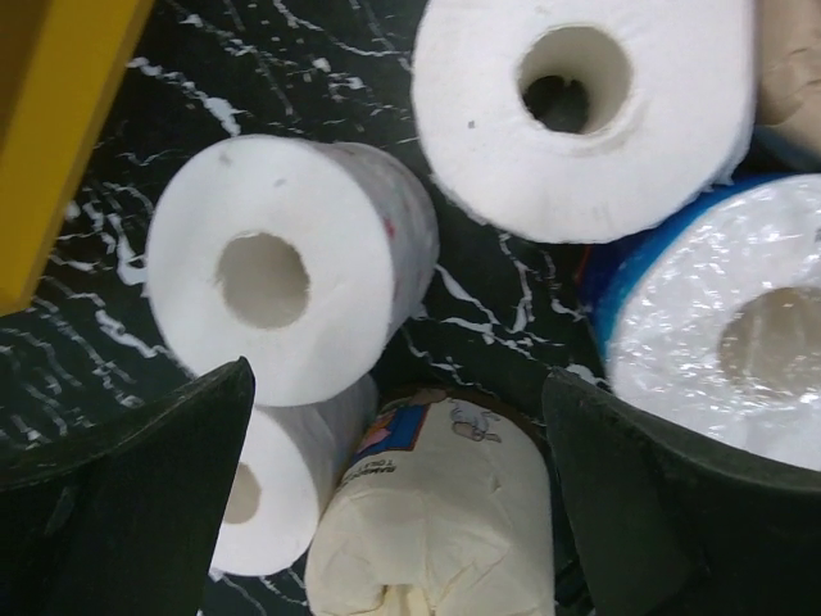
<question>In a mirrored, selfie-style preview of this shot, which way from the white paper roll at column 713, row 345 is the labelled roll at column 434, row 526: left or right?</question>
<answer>Right</answer>
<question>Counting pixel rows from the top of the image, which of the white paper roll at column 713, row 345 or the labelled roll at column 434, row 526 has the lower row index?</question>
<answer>The white paper roll</answer>
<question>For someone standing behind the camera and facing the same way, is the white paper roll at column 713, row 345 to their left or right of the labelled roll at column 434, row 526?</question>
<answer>Right</answer>
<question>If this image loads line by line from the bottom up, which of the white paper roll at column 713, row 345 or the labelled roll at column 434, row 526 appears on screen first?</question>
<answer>The labelled roll</answer>
